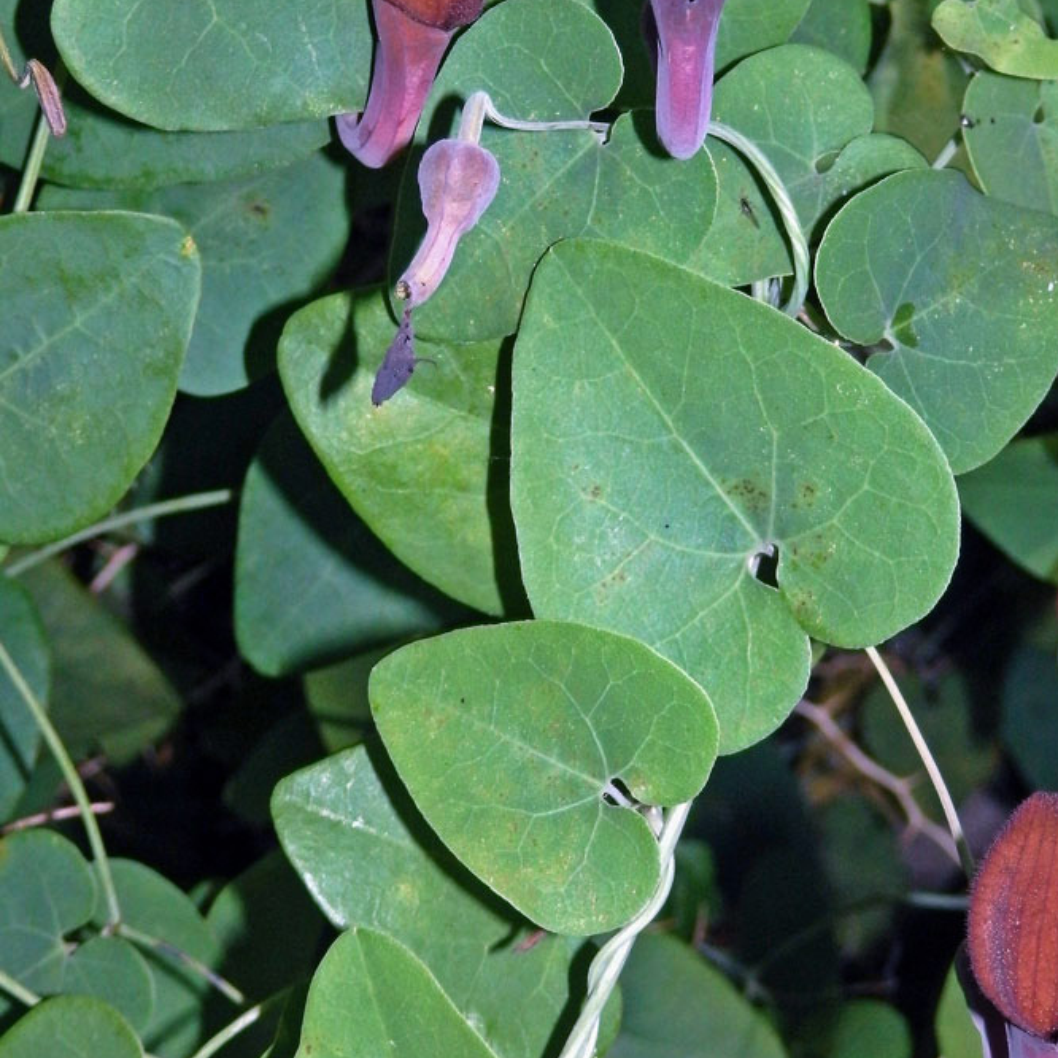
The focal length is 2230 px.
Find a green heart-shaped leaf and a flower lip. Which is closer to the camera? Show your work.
Green heart-shaped leaf: at (714, 478), depth: about 24.3 cm
Flower lip: at (1050, 922), depth: about 21.9 cm
Compare the depths: 21.9 < 24.3
Closer: flower lip
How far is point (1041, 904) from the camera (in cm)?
22.0
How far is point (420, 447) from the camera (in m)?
0.26
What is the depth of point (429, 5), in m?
0.24
